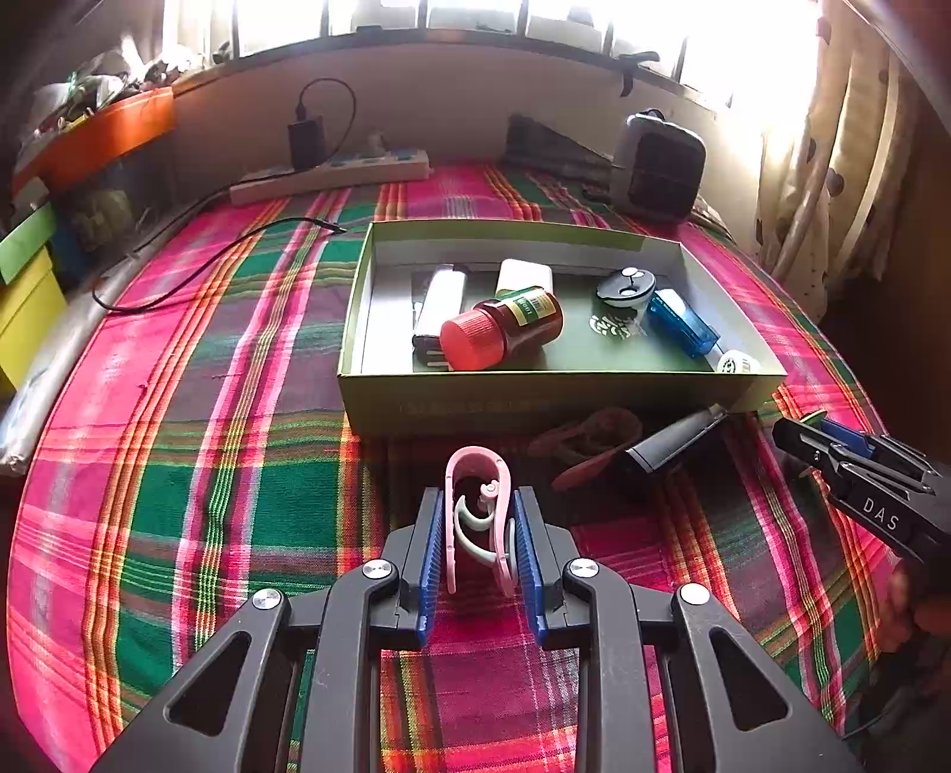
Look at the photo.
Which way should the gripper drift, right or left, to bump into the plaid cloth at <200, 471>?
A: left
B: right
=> A
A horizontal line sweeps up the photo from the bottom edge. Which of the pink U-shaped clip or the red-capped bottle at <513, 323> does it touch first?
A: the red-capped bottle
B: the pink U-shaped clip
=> B
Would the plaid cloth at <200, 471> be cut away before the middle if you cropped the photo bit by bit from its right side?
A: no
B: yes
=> A
